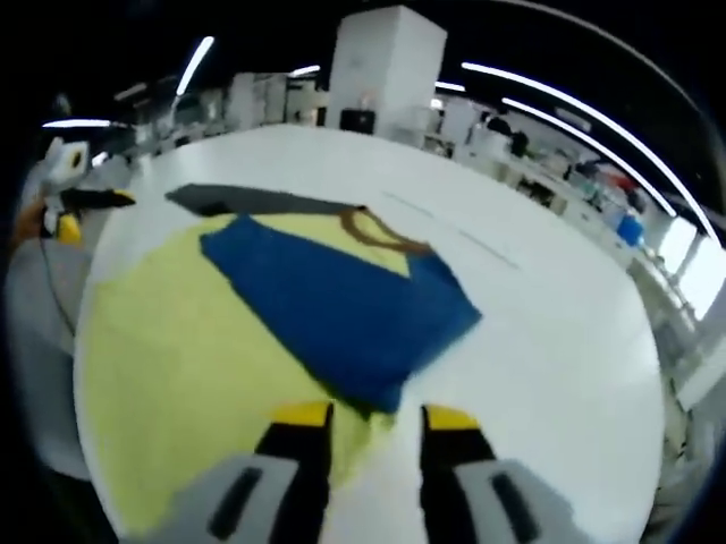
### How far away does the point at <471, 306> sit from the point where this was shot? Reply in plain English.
Approximately 23.1 centimeters.

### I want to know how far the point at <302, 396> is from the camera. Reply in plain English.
Maybe 14.7 centimeters.

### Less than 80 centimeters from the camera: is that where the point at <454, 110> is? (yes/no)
no

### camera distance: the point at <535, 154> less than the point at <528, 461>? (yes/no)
no

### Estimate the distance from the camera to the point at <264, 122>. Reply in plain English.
Its depth is about 424.2 centimeters.

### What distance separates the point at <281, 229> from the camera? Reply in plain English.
That's 28.4 centimeters.

